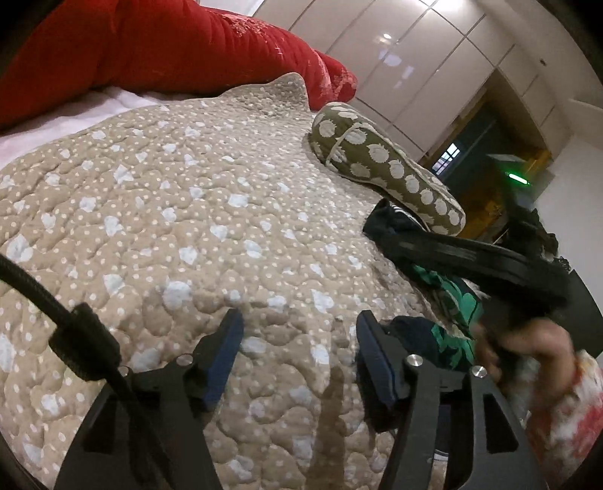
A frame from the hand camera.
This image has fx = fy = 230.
Find the spotted quilt. Give the pixel, then the depth in cm.
Answer: (170,226), 12 cm
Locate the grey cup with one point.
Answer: I can't find the grey cup in this picture.
